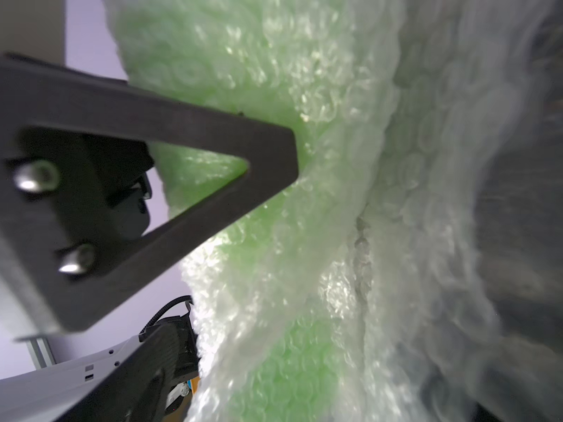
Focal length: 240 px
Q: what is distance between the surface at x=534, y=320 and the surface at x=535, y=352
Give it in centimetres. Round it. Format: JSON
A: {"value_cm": 1}
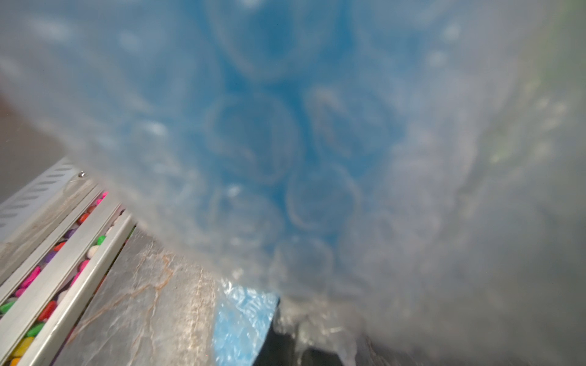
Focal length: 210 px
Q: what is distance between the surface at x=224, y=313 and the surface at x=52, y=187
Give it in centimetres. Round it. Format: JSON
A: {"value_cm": 24}
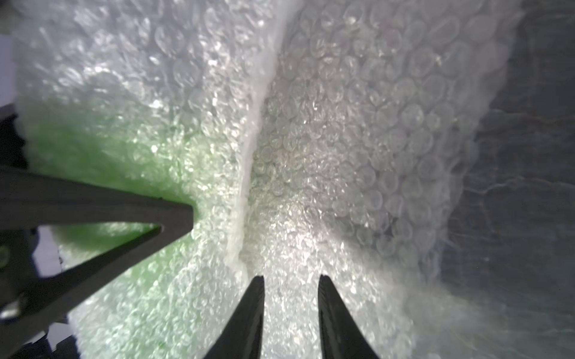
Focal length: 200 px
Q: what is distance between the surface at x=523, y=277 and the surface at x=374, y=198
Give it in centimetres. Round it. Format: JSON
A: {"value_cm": 6}
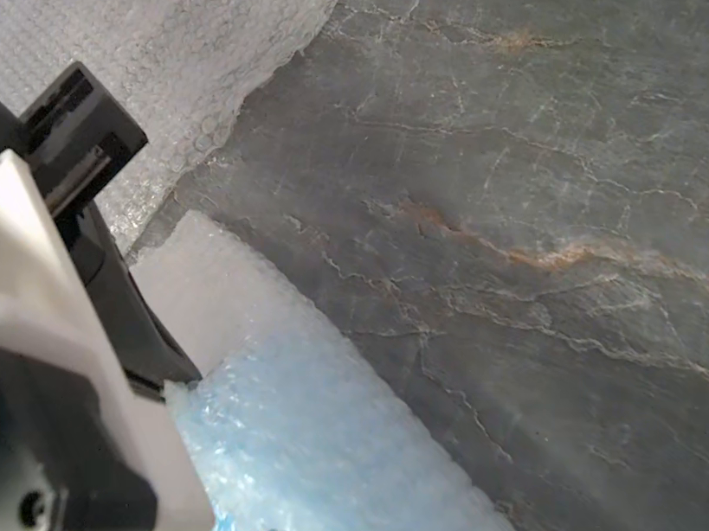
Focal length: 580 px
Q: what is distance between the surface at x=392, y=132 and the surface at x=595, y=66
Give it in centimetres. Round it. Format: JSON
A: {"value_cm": 10}
